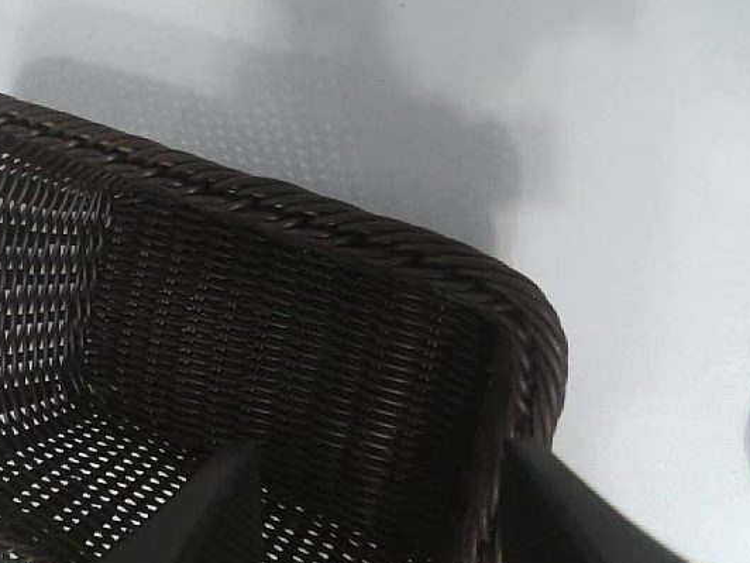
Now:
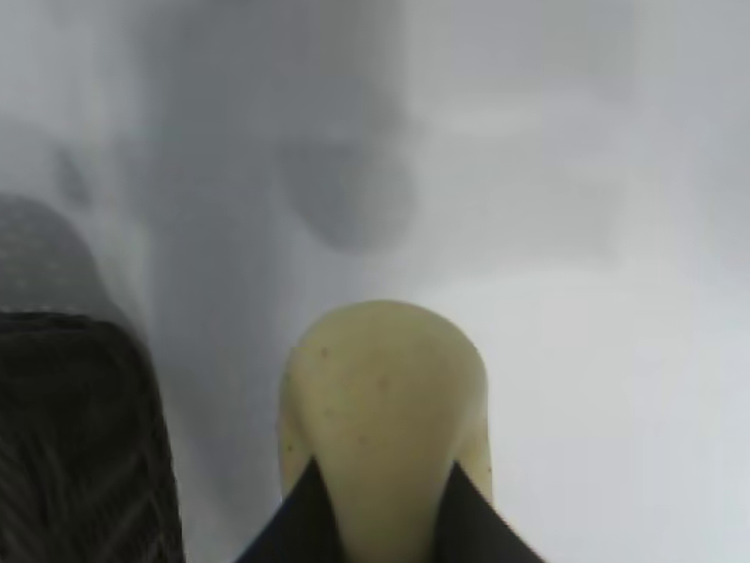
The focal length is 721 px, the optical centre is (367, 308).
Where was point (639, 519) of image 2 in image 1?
out of view
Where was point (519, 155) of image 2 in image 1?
out of view
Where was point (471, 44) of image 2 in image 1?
out of view
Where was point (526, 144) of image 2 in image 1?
out of view
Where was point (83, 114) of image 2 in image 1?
[546, 115]
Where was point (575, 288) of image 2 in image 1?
out of view
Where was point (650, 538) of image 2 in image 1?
out of view
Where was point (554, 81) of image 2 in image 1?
out of view
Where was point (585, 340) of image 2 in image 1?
out of view
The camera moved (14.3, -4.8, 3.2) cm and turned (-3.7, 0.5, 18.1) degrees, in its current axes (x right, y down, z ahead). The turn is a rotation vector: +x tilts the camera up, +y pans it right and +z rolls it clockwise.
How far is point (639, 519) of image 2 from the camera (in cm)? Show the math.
Match in image 1: out of view, so can't triangulate
Estimated depth ~ 23.5 cm
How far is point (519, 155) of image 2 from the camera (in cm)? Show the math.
Match in image 1: out of view, so can't triangulate
Estimated depth ~ 22.2 cm
